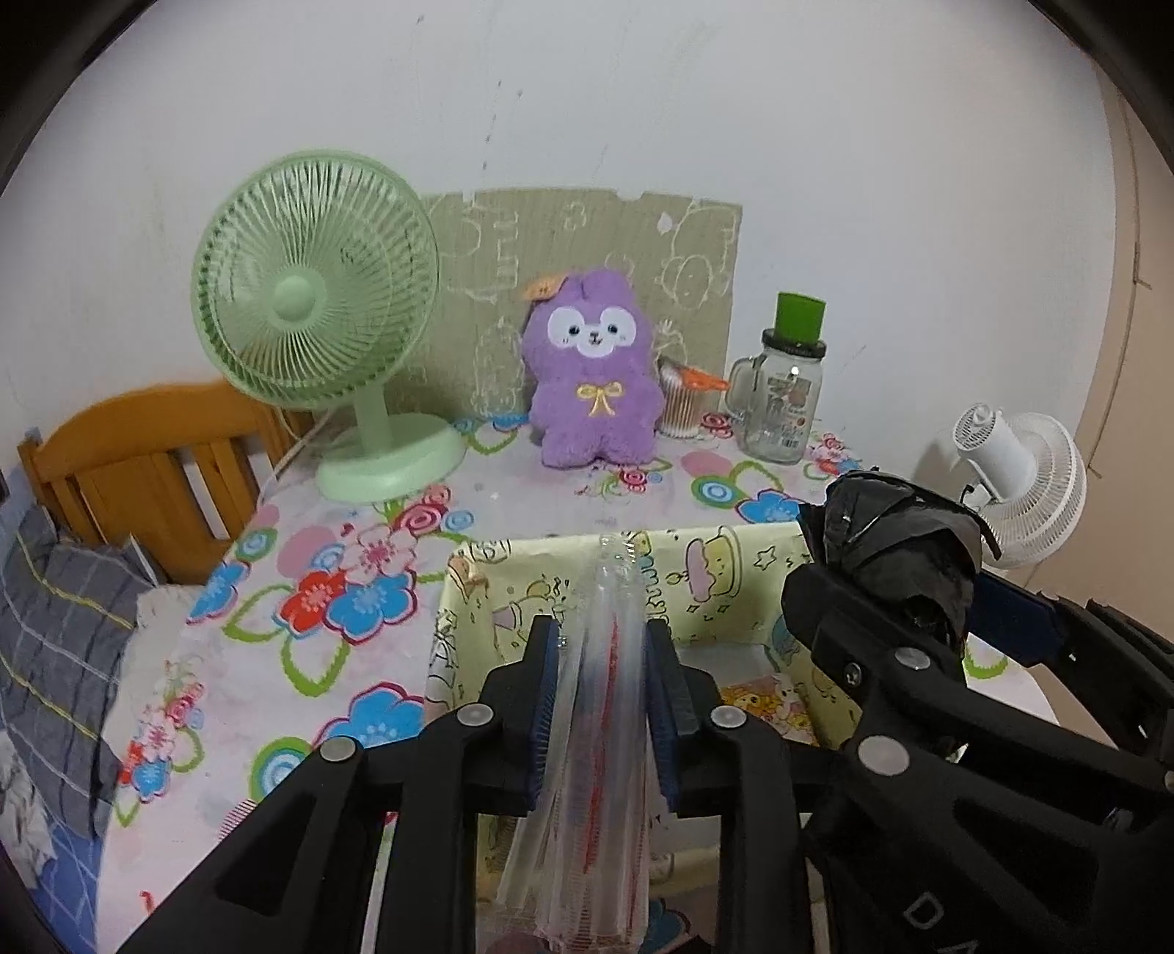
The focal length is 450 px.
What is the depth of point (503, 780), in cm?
6.5
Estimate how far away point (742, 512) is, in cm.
39.9
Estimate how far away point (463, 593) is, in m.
0.19
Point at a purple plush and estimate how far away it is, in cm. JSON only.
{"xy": [588, 339], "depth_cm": 42.5}
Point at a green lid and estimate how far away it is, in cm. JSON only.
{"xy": [797, 312], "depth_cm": 39.0}
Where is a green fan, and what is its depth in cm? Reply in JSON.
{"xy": [315, 276], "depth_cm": 24.1}
